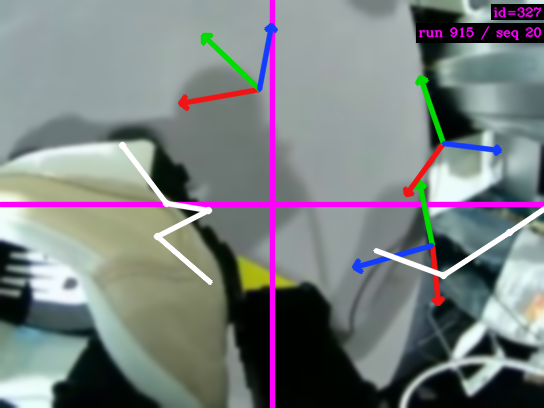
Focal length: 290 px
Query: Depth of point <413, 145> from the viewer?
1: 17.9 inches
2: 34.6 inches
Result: 1
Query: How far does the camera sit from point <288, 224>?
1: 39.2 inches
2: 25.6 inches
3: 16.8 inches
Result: 3
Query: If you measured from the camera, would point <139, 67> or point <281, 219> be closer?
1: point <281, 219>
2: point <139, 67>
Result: 2
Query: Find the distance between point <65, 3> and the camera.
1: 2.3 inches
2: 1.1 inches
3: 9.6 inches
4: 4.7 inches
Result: 3
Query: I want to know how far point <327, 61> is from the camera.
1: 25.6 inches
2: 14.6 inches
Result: 2
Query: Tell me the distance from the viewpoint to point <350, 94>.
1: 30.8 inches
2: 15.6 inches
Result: 2
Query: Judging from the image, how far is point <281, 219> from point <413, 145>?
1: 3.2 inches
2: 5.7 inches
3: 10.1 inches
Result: 3
